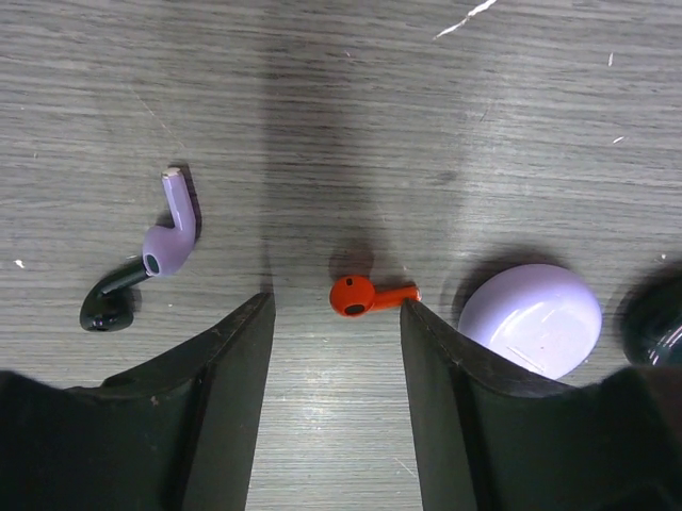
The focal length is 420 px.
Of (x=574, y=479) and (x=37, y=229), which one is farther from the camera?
(x=37, y=229)

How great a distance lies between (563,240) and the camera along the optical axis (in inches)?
5.70

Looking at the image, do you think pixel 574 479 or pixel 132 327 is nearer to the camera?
pixel 574 479

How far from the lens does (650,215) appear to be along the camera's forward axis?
0.465ft

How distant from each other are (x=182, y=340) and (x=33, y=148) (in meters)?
0.08

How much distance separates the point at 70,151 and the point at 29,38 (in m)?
0.03

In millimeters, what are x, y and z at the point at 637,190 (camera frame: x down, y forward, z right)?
(-22, 136, 98)

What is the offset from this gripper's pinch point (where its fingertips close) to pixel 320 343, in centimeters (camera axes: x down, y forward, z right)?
(1.6, 1.2, -0.6)

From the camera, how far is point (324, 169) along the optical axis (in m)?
0.13

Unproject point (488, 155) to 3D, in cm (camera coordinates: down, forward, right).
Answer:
(-3.1, 12.8, 4.5)

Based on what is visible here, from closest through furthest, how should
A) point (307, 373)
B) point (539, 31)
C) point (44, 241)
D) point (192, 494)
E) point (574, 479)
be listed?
1. point (574, 479)
2. point (192, 494)
3. point (539, 31)
4. point (44, 241)
5. point (307, 373)

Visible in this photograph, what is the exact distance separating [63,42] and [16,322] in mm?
100

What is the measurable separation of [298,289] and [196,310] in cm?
3.8

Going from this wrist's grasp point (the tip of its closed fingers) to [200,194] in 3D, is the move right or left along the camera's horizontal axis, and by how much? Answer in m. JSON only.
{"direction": "left", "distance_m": 0.041}

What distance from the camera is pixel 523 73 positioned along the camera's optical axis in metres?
0.12

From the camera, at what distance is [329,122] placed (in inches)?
4.73

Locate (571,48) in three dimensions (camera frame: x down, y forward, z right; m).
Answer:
(-0.057, 0.113, 0.063)

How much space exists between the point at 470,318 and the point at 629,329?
6.8cm

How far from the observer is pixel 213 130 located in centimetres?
11.9

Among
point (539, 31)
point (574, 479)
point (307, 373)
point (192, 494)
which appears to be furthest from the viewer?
point (307, 373)

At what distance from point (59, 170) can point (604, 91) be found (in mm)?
161

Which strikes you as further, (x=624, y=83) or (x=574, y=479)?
(x=624, y=83)

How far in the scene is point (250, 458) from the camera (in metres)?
0.12

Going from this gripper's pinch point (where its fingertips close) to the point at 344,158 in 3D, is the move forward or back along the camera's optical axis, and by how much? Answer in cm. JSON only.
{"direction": "back", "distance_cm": 2.4}

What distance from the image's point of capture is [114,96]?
0.11 metres

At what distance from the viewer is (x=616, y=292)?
0.16 metres

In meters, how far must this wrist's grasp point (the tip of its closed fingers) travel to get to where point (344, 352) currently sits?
0.03
